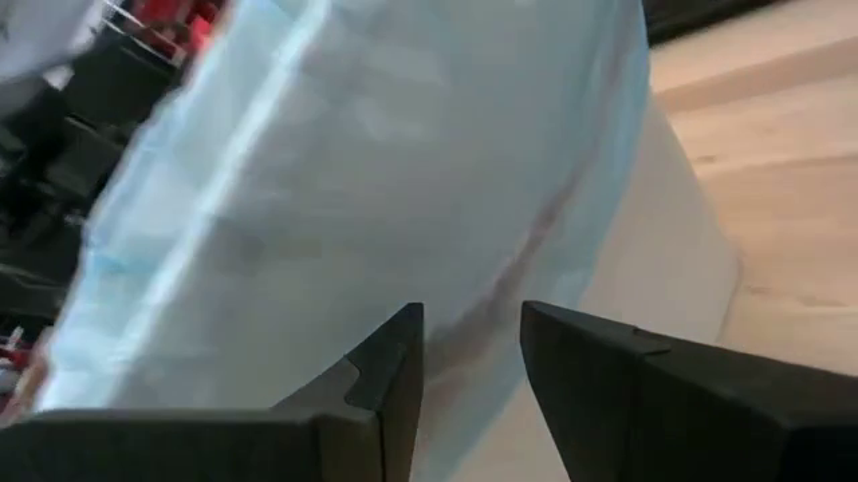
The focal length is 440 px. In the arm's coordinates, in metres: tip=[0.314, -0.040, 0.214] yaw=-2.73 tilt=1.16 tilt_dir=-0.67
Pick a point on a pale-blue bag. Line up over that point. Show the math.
Pale-blue bag: pixel (335, 201)
Going straight down, the gripper lands at: (752, 430)
Gap right in the image ≈ -0.001 m
Gap up in the image ≈ 0.015 m
Image right, in the arm's axes = (cos(yaw), sin(yaw)) = (cos(-2.73), sin(-2.73)) = (-0.916, -0.400)
Image up, in the arm's axes = (-sin(yaw), cos(yaw)) = (0.400, -0.916)
Move = gap right * image right + gap up * image up = -0.001 * (-0.916, -0.400) + 0.015 * (0.400, -0.916) = (0.007, -0.013) m
Target = tip + move = (0.314, -0.040) + (0.007, -0.013) = (0.321, -0.053) m
Length of the move = sqrt(0.007^2 + (-0.013)^2) = 0.015 m
Already lined up (within 0.02 m)? 0.015 < 0.02, so yes
